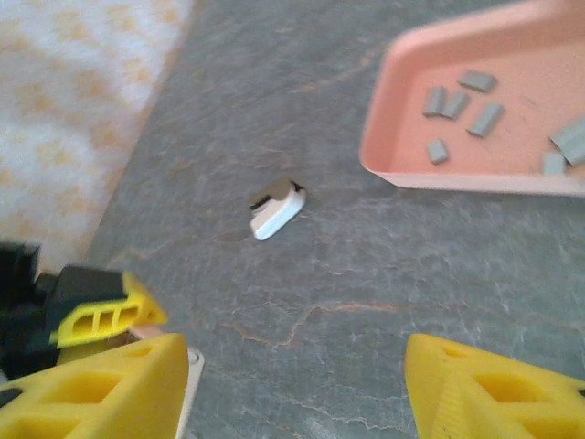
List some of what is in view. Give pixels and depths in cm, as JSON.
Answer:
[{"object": "tray", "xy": [430, 176], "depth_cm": 24.8}]

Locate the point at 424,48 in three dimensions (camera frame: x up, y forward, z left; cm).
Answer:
(14.3, 30.1, -10.9)

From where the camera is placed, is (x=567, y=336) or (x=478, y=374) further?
(x=567, y=336)

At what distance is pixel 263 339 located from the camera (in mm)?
338

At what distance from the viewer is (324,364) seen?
0.29 meters

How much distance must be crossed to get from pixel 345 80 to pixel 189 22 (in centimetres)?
55.4

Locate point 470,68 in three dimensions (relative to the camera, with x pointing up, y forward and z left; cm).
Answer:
(12.5, 29.8, -14.6)

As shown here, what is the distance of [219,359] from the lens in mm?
362

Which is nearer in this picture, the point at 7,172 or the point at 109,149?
the point at 7,172

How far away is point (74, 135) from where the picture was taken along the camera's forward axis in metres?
0.66

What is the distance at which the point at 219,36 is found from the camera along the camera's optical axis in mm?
604

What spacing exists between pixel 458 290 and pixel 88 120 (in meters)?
0.70

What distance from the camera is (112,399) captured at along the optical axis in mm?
61

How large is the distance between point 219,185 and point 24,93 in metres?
0.42

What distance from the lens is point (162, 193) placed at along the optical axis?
0.54 m

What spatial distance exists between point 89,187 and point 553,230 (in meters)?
0.74

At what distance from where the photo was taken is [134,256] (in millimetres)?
530

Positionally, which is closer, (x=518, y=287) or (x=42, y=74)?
(x=518, y=287)
